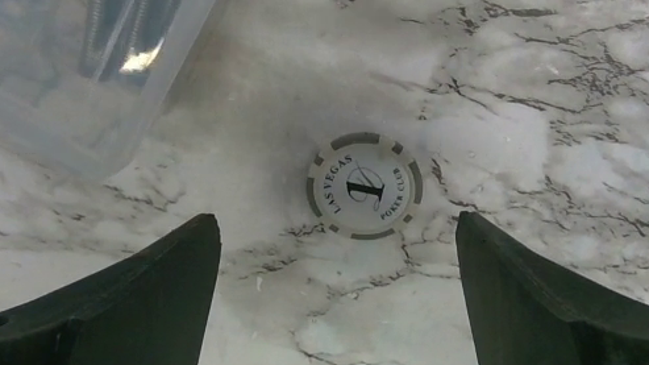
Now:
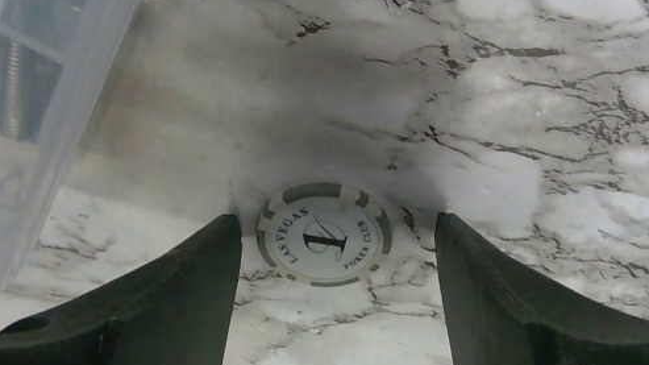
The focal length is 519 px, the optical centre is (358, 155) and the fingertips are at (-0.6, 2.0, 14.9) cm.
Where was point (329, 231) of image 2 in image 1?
[368, 179]
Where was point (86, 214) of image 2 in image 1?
[165, 164]
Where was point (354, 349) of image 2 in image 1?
[388, 318]
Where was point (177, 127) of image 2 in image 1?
[250, 80]
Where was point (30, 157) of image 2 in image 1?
[130, 107]
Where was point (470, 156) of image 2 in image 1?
[487, 107]
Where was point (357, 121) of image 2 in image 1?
[394, 75]
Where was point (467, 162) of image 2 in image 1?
[485, 113]
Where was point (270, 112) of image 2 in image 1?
[325, 66]
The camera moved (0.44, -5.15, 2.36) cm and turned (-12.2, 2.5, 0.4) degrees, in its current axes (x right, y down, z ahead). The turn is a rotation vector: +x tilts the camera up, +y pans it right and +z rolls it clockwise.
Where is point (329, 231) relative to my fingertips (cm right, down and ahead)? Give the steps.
Match in image 1: (368, 179)
Lens distortion: small
Corrected for the turn = (368, 179) rotated by (12.2, -2.5, -0.4) degrees = (345, 68)
Disparity in y = 68 - 231 = -163 px
Pixels from centre = 68 - 155 = -87 px
Depth = (focal length * move down - pixels from centre * move ahead) / disparity = (519 * (-5.15) - (-87) * 2.36) / (-163) = (-2672.85 - (-205.32)) / (-163) = -2467.53 / (-163) = 15.1 cm
Right of the camera = (x - centre x) * depth / focal length = (329 - 358) * 15.1 / 519 = -0.8 cm
Down from the camera = (y - centre y) * depth / focal length = (231 - 155) * 15.1 / 519 = 2.2 cm
Offset = (right, down, depth) - fingertips = (-0.8, 2.2, 15.1) - (-0.6, 2.0, 14.9) = (-0.2, 0.2, 0.2) cm
Between the fingers? yes
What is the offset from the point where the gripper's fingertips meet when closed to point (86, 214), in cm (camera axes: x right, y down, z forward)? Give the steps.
Match in image 1: (165, 164)
Lens distortion: small
Corrected for the turn = (165, 164) rotated by (12.2, -2.5, -0.4) degrees = (134, 53)
Disparity in y = 53 - 214 = -161 px
Pixels from centre = 53 - 155 = -102 px
Depth = (focal length * move down - pixels from centre * move ahead) / disparity = (519 * (-5.15) - (-102) * 2.36) / (-161) = (-2672.85 - (-240.72)) / (-161) = -2432.13 / (-161) = 15.1 cm
Right of the camera = (x - centre x) * depth / focal length = (86 - 358) * 15.1 / 519 = -7.9 cm
Down from the camera = (y - centre y) * depth / focal length = (214 - 155) * 15.1 / 519 = 1.7 cm
Offset = (right, down, depth) - fingertips = (-7.9, 1.7, 15.1) - (-0.6, 2.0, 14.9) = (-7.3, -0.3, 0.2) cm
Between the fingers? no
